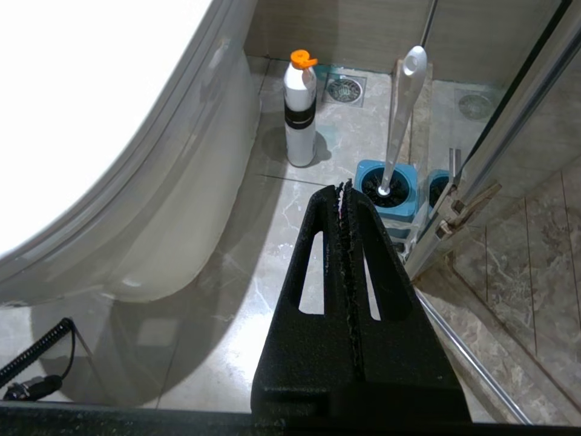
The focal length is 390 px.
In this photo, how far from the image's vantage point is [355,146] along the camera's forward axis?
0.842 meters

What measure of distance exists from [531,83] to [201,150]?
0.439 metres

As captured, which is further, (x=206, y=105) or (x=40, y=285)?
(x=206, y=105)

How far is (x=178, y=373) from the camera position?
645 millimetres

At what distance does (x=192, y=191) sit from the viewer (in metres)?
0.630

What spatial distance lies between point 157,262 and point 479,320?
1.699ft

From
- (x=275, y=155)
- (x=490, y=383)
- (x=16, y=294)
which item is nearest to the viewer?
(x=16, y=294)

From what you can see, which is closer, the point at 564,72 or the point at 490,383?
the point at 564,72

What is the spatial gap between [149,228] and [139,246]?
27 millimetres

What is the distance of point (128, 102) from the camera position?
1.233 ft

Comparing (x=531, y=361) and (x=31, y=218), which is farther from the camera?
(x=531, y=361)

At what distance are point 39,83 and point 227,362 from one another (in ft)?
1.563

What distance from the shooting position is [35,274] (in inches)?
13.77

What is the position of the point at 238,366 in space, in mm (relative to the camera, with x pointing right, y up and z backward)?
(-88, -246, -646)

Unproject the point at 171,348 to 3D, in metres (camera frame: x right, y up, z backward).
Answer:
(-0.203, -0.221, -0.664)

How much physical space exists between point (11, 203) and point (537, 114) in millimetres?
435

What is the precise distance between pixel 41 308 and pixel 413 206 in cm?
67.4

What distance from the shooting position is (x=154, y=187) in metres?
0.414

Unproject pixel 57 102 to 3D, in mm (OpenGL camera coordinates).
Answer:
(-228, 113, -384)

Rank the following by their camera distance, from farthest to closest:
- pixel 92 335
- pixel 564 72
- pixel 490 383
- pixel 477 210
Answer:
pixel 92 335 → pixel 490 383 → pixel 477 210 → pixel 564 72

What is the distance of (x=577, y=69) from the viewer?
0.869 ft

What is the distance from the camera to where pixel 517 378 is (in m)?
0.575

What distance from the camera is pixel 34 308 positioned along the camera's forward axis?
715 mm
